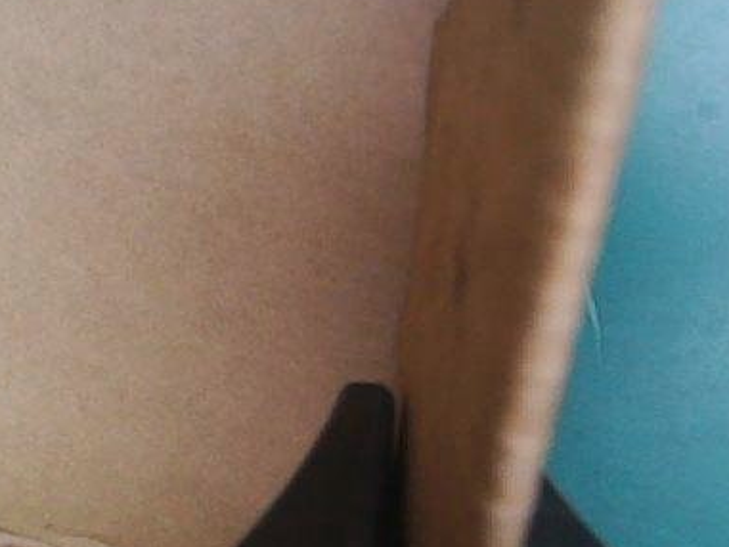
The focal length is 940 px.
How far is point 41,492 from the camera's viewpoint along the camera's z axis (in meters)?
0.184

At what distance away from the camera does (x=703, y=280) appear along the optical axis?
15.5 centimetres

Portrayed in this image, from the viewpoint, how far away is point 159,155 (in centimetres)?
15.9

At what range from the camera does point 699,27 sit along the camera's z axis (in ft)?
0.470

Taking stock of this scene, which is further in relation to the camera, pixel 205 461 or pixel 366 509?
pixel 205 461

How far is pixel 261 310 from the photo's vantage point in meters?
0.166

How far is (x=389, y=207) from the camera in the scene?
155 mm

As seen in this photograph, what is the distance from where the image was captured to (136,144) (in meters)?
0.159

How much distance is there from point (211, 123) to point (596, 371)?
0.078 meters

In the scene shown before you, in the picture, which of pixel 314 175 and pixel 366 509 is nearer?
pixel 366 509

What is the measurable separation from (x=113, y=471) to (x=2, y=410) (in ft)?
0.075

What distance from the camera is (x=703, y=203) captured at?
15.1 centimetres

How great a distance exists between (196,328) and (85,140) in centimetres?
3.7

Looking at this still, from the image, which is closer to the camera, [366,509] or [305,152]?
[366,509]

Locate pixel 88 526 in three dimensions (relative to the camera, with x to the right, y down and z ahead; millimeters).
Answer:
(-52, 47, 186)

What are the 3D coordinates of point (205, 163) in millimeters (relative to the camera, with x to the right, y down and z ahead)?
(-26, -18, 158)

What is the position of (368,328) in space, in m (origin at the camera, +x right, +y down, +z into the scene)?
(0.001, 0.009, 0.163)

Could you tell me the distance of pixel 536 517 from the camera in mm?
88

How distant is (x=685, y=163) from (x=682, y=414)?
0.143 feet

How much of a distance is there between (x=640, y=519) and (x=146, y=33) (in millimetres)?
119

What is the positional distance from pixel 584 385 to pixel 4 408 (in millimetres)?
105
